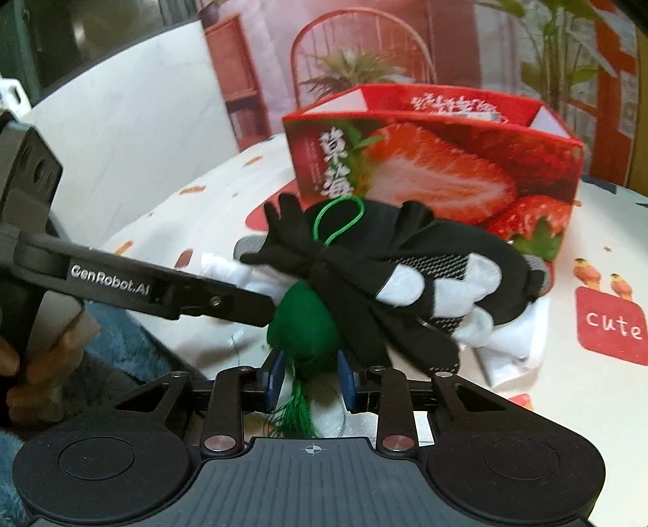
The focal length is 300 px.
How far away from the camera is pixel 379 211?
260 mm

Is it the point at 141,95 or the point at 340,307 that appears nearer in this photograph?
the point at 340,307

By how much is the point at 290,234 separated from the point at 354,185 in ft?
0.394

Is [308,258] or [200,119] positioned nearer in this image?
[308,258]

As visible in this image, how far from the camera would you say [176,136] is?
107.6 centimetres

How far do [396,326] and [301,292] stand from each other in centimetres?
6.7

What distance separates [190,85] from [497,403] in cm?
134.0

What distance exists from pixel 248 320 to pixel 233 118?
3.357 ft

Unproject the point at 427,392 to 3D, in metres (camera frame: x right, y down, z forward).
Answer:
(0.036, 0.033, 0.084)

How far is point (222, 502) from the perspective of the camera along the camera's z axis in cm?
4.0

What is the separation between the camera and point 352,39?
1.854ft

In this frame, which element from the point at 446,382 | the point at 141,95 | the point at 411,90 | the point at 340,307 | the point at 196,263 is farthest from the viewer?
the point at 141,95

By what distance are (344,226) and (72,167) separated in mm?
1338

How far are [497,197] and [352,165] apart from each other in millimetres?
149

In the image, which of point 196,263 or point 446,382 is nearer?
point 446,382

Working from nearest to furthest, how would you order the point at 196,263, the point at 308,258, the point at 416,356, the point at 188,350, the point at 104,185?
the point at 416,356 → the point at 308,258 → the point at 188,350 → the point at 196,263 → the point at 104,185

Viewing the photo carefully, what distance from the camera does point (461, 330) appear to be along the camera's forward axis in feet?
0.561

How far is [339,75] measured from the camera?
0.661 meters

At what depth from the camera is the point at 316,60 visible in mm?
659

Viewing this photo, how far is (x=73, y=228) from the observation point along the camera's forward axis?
1.078 m

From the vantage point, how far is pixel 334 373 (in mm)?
208

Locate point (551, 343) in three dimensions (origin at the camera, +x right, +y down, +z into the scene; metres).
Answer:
(0.188, 0.048, 0.177)

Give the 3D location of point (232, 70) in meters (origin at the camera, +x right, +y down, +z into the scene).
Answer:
(-0.262, -0.709, 0.804)
